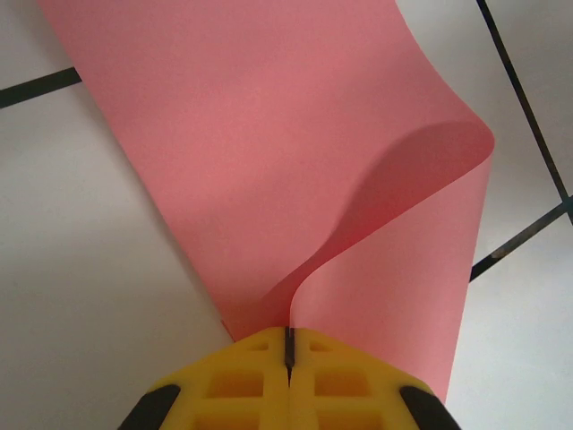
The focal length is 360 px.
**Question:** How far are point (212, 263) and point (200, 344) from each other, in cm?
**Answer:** The distance is about 2.1 cm.

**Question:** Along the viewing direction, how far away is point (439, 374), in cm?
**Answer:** Around 10.9 cm.

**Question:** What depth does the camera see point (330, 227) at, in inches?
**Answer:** Close to 4.0 in.

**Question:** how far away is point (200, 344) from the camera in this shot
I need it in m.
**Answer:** Point (200, 344) sits about 0.090 m away.

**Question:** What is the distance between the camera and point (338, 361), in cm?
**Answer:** Roughly 7.3 cm.

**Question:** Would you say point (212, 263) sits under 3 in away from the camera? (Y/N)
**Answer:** N

